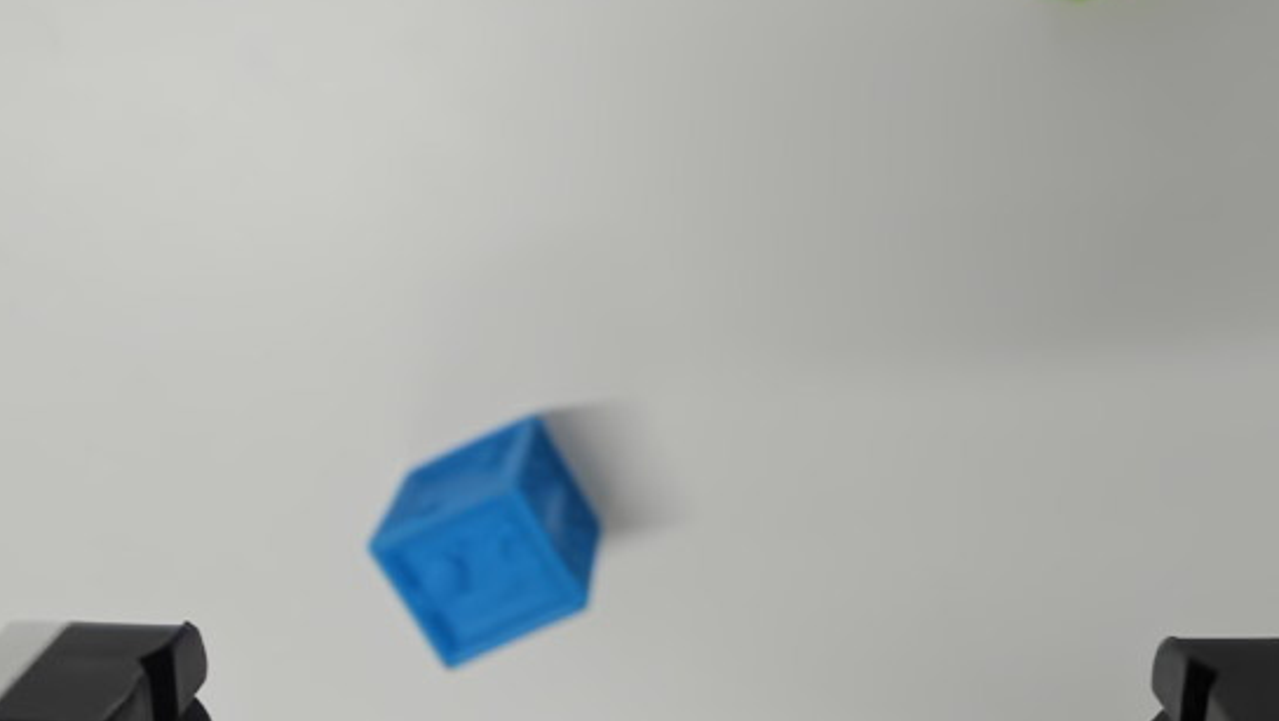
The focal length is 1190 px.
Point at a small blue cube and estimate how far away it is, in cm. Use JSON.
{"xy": [486, 538], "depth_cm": 38.5}
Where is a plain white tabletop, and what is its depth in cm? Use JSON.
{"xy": [827, 252], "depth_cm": 40.0}
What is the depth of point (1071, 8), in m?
0.371
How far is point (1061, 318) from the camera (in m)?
0.407
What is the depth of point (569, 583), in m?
0.390
